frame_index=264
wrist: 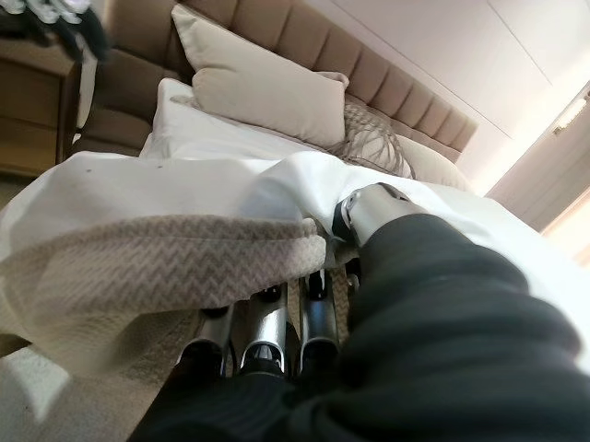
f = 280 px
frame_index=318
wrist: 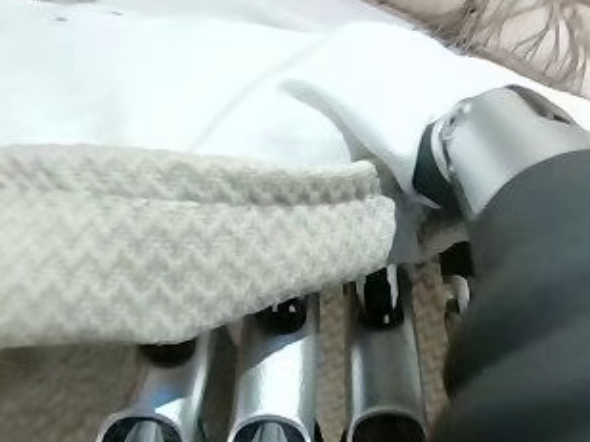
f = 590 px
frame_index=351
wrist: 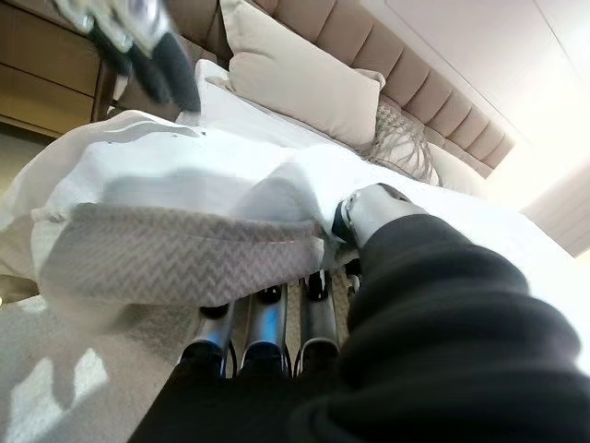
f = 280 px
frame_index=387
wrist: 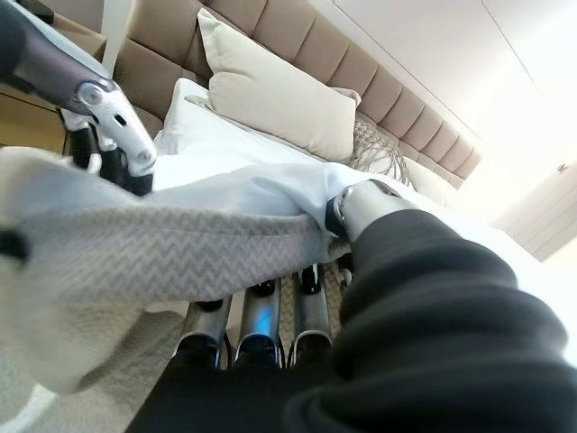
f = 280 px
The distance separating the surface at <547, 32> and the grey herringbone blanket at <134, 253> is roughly 2.17 m.
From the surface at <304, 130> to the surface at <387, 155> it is 0.39 m.
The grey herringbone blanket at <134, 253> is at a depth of 0.09 m.
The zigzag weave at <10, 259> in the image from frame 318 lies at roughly 0.09 m from the camera.
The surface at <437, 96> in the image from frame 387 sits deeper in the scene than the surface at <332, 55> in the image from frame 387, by 0.42 m.
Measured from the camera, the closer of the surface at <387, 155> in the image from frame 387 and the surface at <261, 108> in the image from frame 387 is the surface at <261, 108> in the image from frame 387.
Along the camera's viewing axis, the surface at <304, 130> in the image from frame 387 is 0.93 m out.
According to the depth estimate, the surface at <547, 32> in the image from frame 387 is 1.41 m from the camera.
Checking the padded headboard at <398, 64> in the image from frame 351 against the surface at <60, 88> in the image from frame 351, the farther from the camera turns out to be the padded headboard at <398, 64> in the image from frame 351.
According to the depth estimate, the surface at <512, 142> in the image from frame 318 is 0.07 m from the camera.
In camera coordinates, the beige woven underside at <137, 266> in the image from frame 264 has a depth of 0.08 m.
